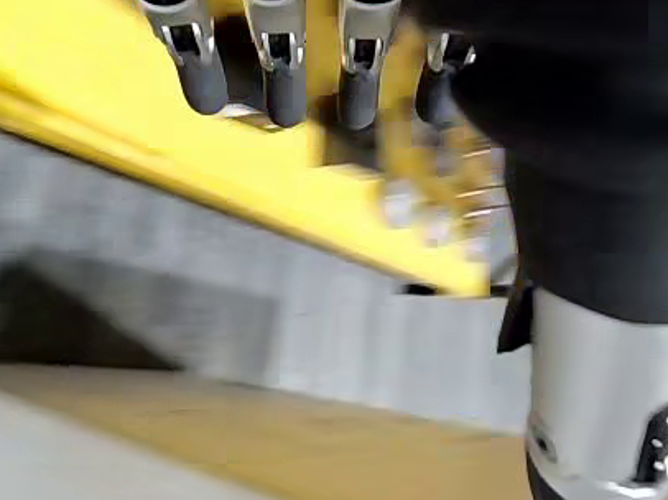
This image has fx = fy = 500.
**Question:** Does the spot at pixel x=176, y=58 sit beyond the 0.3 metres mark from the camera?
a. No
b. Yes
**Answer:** a

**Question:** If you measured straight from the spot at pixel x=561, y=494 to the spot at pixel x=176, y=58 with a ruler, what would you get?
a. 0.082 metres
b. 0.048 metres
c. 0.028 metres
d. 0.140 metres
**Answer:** d

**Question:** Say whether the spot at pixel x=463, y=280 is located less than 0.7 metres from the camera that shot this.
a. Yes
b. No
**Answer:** b

